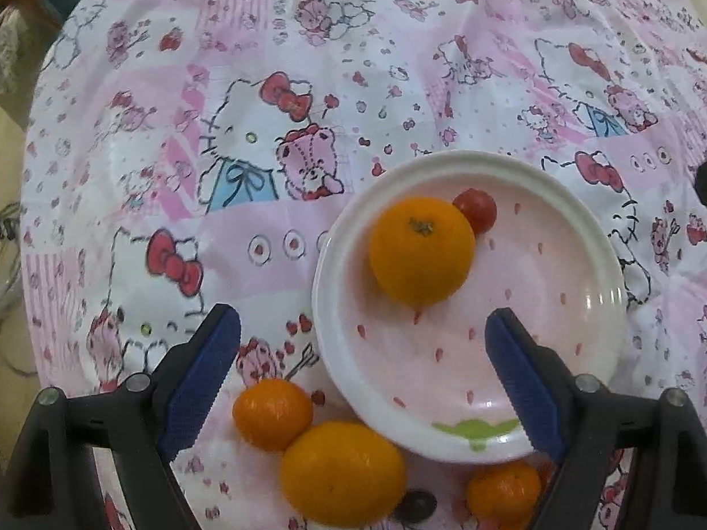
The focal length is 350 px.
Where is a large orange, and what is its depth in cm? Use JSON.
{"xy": [421, 249], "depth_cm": 18.1}
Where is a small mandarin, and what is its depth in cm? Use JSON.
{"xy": [272, 413], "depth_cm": 15.2}
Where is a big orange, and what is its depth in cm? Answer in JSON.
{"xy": [342, 473], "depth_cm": 13.1}
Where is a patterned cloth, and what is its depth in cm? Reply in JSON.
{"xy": [302, 20], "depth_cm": 33.8}
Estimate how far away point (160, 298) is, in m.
0.190
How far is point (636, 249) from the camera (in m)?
0.216
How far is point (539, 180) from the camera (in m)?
0.228
